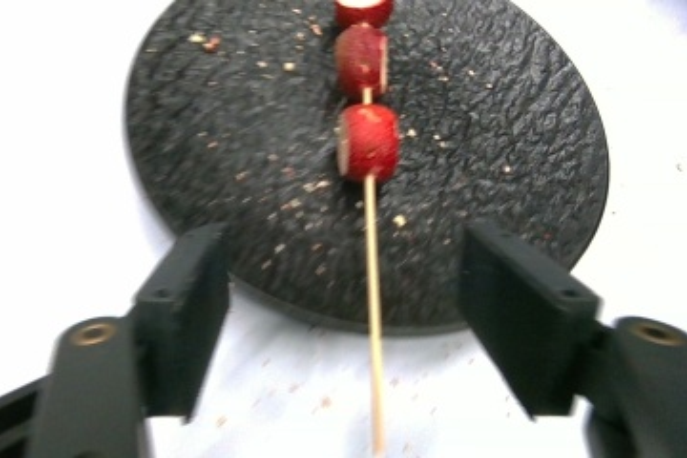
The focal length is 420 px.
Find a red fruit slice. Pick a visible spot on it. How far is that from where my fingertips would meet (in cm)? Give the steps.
Where the fingertips would meet: at (335, 256), depth: about 11.4 cm
Red fruit slice: at (369, 121), depth: about 15.5 cm
Ahead = object depth - fingertip depth = 15.5 - 11.4 = 4.1 cm
Right of the fingertips: about 1.6 cm
Down from the fingertips: about -4.8 cm
Distance = sqrt(ahead^2 + right^2 + down^2) = sqrt(4.1^2 + 1.6^2 + (-4.8)^2) = 6.5 cm
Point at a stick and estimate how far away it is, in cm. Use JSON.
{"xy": [374, 289], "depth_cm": 14.2}
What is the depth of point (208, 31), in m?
0.194
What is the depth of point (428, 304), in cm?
14.4
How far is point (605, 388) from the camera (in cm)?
6.4
